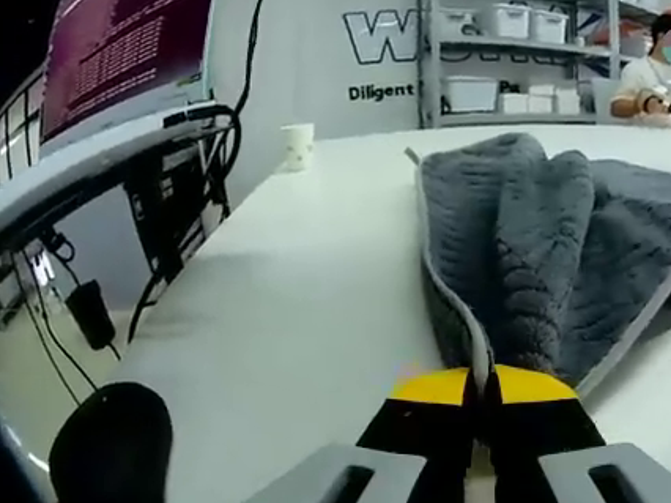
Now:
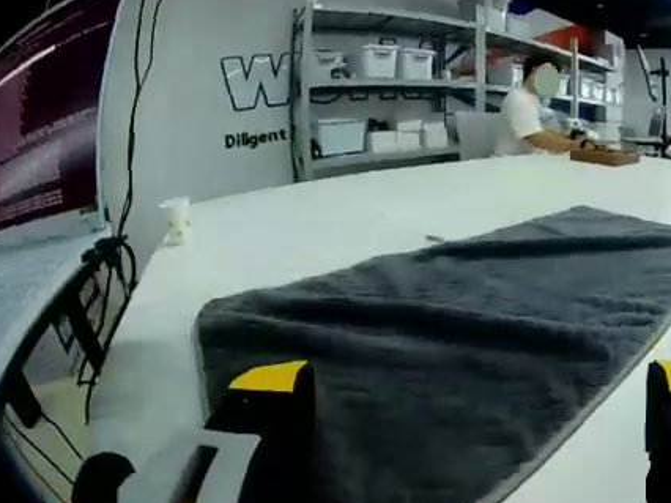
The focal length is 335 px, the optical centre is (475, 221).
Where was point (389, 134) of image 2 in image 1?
[521, 97]
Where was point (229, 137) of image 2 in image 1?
[353, 90]
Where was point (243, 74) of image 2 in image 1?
[367, 29]
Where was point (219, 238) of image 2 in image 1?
[345, 166]
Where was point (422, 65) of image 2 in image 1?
[555, 28]
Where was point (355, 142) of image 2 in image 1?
[485, 101]
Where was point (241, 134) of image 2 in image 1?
[366, 87]
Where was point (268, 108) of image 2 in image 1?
[395, 62]
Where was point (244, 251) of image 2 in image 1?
[376, 177]
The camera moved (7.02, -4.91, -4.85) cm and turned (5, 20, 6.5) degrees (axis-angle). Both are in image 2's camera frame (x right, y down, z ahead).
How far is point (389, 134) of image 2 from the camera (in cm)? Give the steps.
Same point in image 1: (521, 97)
Lens distortion: too large to triangulate
Depth ≈ 262.6 cm
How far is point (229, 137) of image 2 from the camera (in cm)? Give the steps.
Same point in image 1: (353, 90)
Lens distortion: too large to triangulate
Depth ≈ 200.3 cm
